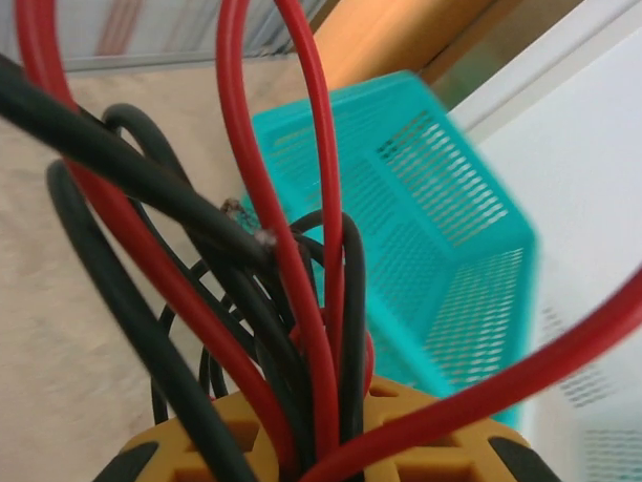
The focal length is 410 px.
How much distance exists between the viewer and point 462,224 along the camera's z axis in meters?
0.531

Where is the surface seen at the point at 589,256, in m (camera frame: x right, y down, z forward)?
(0.376, 0.022, 0.573)

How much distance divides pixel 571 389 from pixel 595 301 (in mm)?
138

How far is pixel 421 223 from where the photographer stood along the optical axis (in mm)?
536

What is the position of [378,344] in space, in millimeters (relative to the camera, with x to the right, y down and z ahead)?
(36, 65, 256)

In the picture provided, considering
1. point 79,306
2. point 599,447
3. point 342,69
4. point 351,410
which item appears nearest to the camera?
point 351,410

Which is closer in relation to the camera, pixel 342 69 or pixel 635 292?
pixel 635 292

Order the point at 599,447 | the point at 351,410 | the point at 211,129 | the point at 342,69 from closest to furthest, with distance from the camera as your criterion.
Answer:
1. the point at 351,410
2. the point at 211,129
3. the point at 599,447
4. the point at 342,69

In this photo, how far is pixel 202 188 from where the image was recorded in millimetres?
339

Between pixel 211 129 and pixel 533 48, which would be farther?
pixel 533 48

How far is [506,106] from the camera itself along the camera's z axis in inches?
21.92

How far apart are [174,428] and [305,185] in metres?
0.357

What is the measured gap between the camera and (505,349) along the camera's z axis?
13.00 inches

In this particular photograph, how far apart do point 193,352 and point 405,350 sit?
135 millimetres

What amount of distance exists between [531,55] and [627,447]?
48.9cm

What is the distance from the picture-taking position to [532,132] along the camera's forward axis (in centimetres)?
55.3

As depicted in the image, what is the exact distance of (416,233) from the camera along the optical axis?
51.7 centimetres

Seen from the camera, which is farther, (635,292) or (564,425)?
(564,425)

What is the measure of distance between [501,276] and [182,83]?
1.266ft

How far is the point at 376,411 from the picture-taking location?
7.2cm

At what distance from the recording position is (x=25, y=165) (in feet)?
0.836

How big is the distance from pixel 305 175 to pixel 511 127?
0.330m

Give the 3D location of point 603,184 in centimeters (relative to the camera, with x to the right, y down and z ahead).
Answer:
(36.8, -7.4, 53.2)
